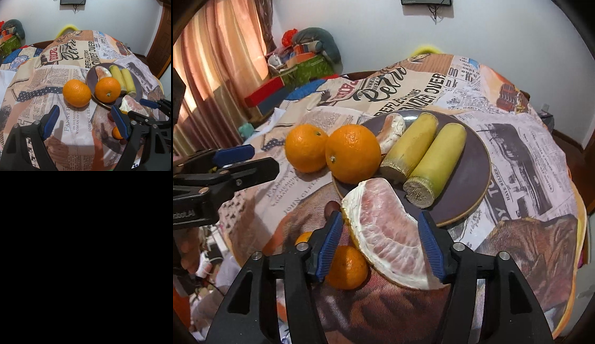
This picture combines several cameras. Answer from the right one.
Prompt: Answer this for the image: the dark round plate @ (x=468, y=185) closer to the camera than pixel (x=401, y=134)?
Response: Yes.

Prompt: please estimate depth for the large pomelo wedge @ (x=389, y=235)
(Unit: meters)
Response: 0.114 meters.

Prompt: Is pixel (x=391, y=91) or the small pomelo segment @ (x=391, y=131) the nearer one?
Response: The small pomelo segment @ (x=391, y=131).

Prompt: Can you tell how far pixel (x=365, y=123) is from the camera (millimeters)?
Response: 245 millimeters.

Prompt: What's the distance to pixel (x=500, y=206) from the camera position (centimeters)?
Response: 13.8 centimeters.

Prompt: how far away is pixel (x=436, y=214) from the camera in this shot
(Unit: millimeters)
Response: 139 millimeters.

